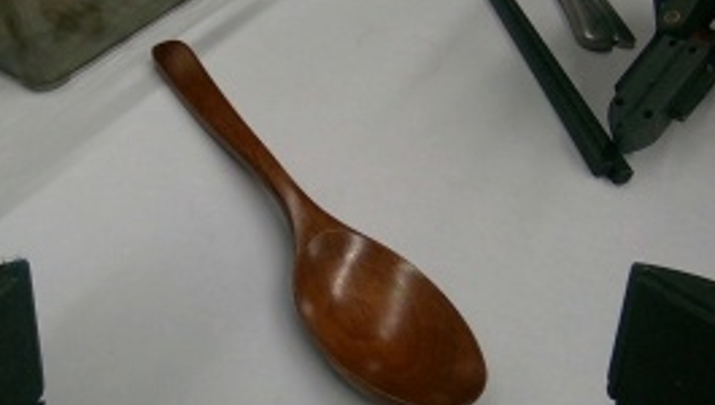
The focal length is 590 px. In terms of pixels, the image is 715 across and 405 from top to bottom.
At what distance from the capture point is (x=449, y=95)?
0.265m

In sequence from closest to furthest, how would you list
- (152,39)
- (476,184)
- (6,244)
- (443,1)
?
(6,244), (476,184), (152,39), (443,1)

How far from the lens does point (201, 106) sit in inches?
8.65

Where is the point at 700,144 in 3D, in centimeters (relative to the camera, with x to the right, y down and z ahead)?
(14.4, -2.4, 27.4)

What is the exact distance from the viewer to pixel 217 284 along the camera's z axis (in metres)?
0.176

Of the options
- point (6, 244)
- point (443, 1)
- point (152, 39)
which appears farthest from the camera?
point (443, 1)

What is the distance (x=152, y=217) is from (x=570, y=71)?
0.208 metres

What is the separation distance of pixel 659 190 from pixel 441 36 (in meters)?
0.118

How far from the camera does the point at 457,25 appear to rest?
0.305 m

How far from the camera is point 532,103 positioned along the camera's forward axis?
0.893 ft

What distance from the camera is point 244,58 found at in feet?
0.838

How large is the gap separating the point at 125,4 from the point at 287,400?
174 mm

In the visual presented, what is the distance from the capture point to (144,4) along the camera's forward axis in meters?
0.247

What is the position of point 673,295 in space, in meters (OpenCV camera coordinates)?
(0.040, 0.012, 0.080)

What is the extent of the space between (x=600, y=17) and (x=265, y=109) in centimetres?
18.8

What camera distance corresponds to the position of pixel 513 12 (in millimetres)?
318

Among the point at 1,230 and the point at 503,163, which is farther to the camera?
the point at 503,163

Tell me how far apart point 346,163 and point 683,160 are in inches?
5.66

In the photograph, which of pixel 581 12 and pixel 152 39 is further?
pixel 581 12

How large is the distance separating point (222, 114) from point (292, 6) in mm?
98

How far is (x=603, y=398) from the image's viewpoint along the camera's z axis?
17.9cm

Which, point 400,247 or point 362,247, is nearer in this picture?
point 362,247

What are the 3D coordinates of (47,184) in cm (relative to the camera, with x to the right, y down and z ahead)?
(-10.6, -0.6, 18.8)
